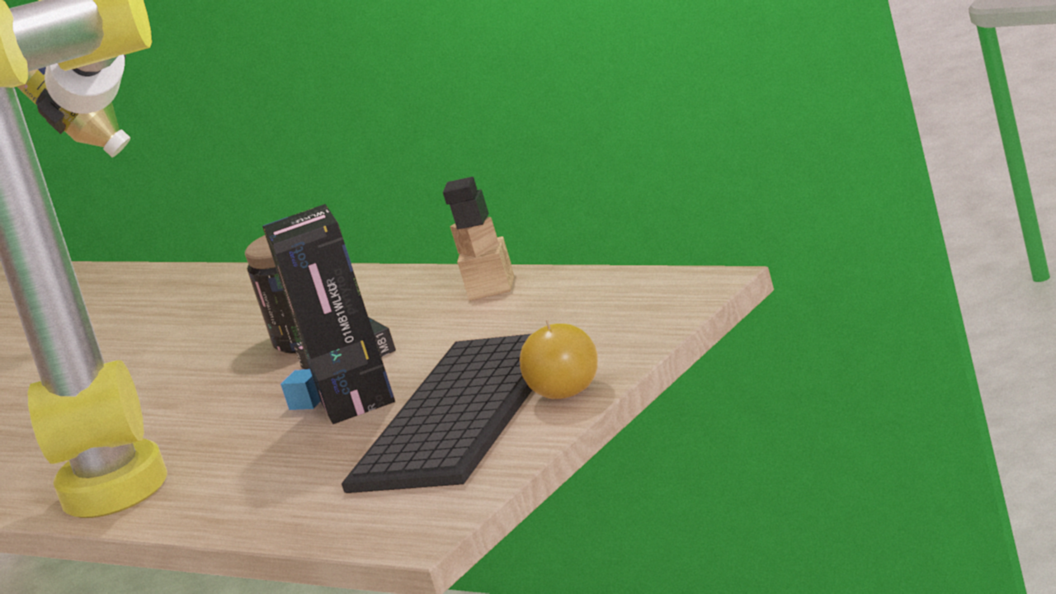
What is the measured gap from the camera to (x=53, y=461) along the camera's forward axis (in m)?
2.760

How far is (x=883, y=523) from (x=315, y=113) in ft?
3.006

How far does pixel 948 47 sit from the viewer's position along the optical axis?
5.458 m

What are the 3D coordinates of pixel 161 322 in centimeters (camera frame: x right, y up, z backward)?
(-43.1, -3.0, -323.2)

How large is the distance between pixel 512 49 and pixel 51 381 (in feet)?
2.867

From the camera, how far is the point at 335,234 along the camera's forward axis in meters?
2.751

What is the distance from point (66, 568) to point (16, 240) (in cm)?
171.6

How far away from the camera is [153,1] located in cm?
369.2

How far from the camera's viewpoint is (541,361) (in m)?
2.678

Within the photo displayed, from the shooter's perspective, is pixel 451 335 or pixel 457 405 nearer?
pixel 457 405

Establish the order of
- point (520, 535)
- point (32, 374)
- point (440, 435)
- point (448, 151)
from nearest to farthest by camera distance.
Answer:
point (440, 435), point (32, 374), point (448, 151), point (520, 535)

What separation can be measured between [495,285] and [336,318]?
0.943 feet

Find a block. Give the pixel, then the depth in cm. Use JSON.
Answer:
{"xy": [459, 190], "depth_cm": 298.3}

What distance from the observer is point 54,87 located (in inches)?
117.41

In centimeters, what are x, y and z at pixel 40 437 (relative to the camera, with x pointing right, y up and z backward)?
(-48.5, -14.0, -273.5)

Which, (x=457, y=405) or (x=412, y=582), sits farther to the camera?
(x=457, y=405)

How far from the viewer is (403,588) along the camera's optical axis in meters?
2.484

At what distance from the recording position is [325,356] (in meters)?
2.788
